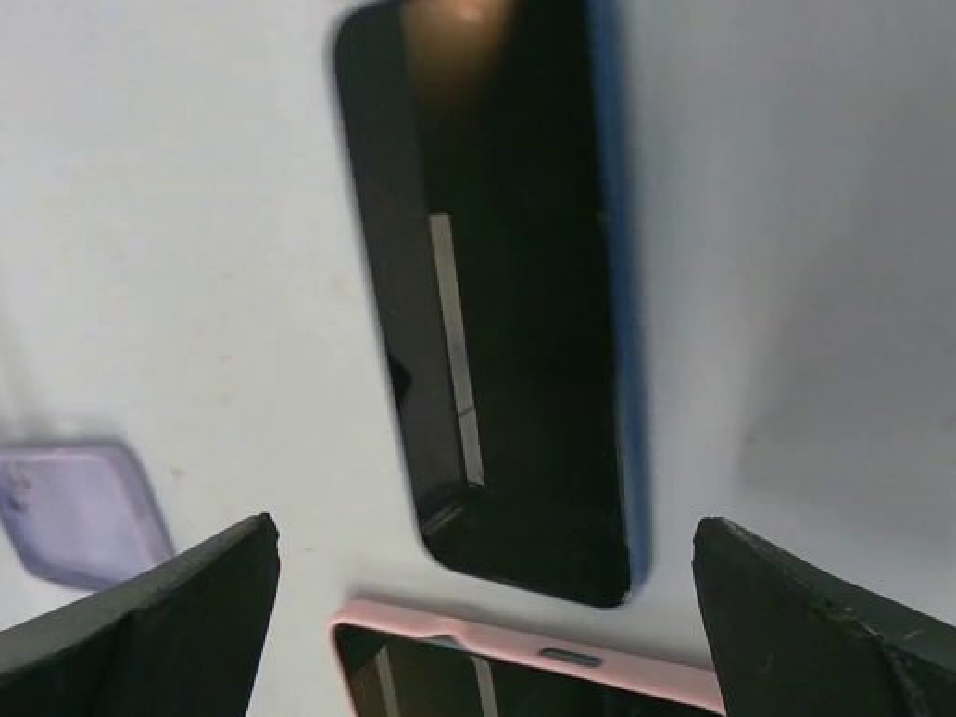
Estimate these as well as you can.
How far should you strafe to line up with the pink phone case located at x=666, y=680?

About 4.5 centimeters to the right.

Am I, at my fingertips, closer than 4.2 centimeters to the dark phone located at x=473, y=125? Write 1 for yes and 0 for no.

0

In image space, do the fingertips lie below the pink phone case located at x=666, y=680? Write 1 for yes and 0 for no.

0.

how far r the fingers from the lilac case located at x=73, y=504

Around 29.4 centimeters, I'd say.

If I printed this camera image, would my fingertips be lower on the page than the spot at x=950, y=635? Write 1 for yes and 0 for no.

0.

